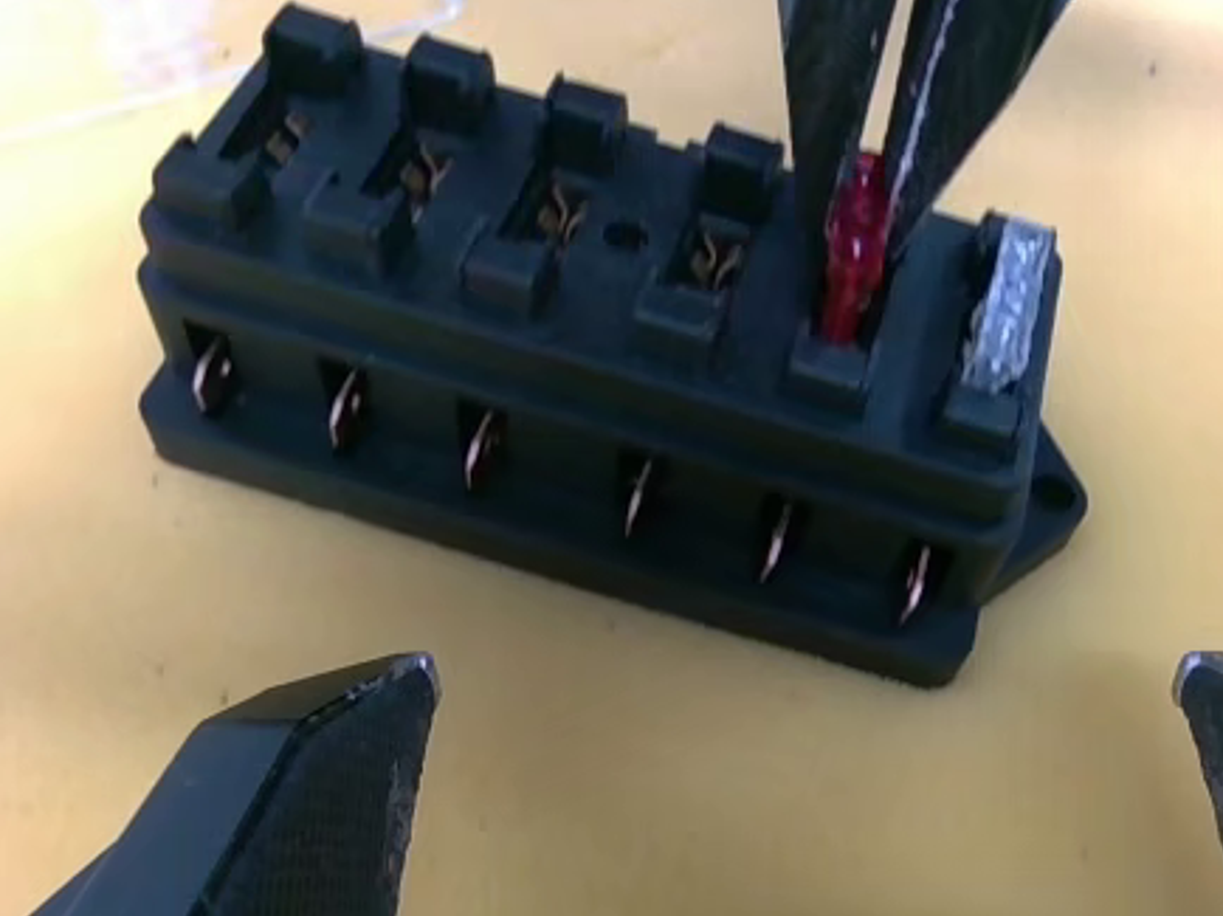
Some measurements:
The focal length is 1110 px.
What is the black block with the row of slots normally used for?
It holds fuses that protect electrical circuits from too much current.
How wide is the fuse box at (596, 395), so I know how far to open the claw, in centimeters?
4.5 centimetres.
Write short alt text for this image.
Dark gripper fingers hold a red fuse at a slot in a black fuse block.
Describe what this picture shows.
A black fuse block sits on a yellowish surface while dark gripper fingers hold a red fuse at one of its slots, with a clear fuse in the slot at the right end and another gripper's jaws at the bottom edges.
